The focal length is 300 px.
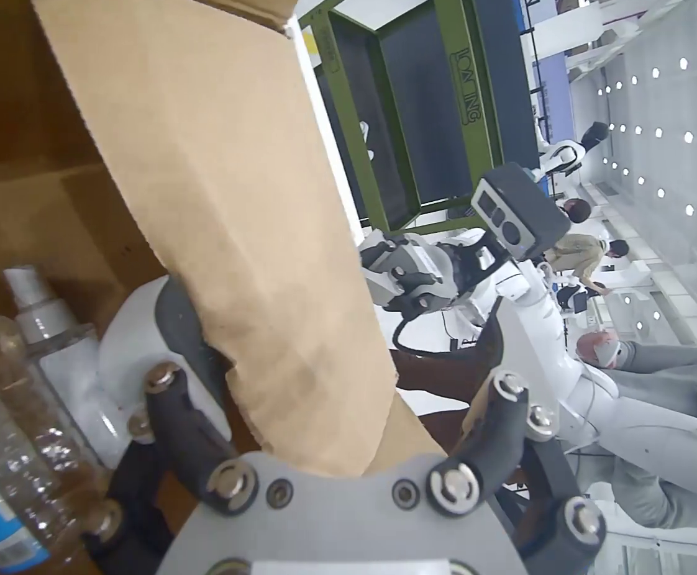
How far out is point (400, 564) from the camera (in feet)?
0.17

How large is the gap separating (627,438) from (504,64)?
3.774ft

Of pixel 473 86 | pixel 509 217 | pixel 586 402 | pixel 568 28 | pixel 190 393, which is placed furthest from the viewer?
pixel 568 28

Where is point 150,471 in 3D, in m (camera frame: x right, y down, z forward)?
(-0.050, 0.047, 0.072)

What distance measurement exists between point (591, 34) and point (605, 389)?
4850 mm

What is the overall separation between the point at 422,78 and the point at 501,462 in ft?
4.12

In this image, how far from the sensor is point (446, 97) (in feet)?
3.34

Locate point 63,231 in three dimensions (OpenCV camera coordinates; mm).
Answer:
(-199, -39, 194)

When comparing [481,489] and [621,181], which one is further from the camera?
[621,181]

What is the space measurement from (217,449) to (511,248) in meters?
0.24

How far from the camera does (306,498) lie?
57 millimetres

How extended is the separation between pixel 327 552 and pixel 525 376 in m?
0.07

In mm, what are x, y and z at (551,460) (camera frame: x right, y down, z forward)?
(54, 46, 76)

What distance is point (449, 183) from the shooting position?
1123mm

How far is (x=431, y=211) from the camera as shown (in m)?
1.17

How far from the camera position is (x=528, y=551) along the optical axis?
0.06 m

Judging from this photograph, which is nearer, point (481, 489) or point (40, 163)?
point (481, 489)

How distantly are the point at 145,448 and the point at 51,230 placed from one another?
0.670ft

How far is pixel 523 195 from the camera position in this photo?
0.735 ft

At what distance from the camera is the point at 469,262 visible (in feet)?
0.96

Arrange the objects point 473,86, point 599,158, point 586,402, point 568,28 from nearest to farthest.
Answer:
point 586,402, point 473,86, point 568,28, point 599,158

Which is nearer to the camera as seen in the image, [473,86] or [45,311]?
[45,311]

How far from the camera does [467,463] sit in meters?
0.07
